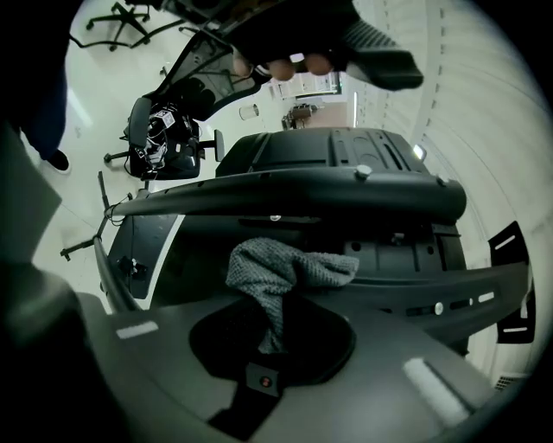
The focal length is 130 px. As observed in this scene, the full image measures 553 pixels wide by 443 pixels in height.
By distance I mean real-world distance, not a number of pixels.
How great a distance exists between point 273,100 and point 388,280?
15.994 ft

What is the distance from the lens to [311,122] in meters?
4.392

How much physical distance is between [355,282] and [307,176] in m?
0.114

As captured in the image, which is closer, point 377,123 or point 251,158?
point 251,158

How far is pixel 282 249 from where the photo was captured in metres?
0.091

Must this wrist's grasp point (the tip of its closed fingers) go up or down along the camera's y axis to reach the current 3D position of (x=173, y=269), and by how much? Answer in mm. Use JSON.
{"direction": "down", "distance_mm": 50}

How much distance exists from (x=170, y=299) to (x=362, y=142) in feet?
1.576

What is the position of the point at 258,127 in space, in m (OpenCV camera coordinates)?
(-0.389, -2.153, 2.655)

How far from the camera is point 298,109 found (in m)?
4.279

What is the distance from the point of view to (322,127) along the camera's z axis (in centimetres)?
45.5

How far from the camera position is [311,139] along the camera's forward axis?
41.4 centimetres

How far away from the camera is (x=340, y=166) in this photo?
0.593 feet

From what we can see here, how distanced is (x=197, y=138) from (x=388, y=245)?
45.08 inches

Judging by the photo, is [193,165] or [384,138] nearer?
[384,138]

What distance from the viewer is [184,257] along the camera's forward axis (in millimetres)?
229

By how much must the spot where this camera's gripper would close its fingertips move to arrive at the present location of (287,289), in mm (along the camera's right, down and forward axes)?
(16, -2, -18)

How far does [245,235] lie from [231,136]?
7.476ft

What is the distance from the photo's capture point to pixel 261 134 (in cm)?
49.6

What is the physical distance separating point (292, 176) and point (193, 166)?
95.1cm

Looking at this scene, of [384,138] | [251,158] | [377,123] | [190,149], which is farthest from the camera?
[377,123]

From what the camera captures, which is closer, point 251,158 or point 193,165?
point 251,158

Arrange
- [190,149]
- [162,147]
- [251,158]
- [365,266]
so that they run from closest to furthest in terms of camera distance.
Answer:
[365,266]
[251,158]
[162,147]
[190,149]

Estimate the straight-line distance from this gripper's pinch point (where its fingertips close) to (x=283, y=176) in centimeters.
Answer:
9.8

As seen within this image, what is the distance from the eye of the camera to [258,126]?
104.37 inches

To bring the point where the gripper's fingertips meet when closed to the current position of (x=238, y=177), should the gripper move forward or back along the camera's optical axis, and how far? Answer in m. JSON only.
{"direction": "forward", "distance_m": 0.034}

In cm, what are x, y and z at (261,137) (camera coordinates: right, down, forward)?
(-5.8, -34.2, 48.4)

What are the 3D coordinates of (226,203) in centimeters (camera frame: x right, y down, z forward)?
(-5.7, -1.9, 14.6)
